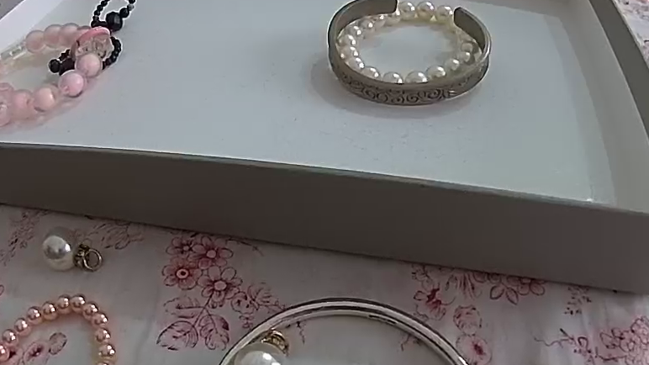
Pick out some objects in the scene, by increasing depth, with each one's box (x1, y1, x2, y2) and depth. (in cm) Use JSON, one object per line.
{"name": "pearl earring", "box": [41, 228, 103, 271], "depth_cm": 14.3}
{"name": "white pearl bracelet", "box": [337, 1, 477, 84], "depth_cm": 20.8}

